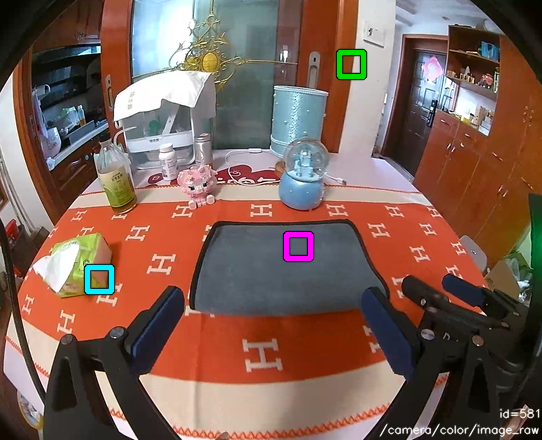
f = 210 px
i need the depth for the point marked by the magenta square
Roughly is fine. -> 37 cm
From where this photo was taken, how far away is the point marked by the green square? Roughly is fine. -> 55 cm
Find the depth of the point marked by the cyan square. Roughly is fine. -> 26 cm
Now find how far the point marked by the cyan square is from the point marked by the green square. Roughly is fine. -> 92 cm
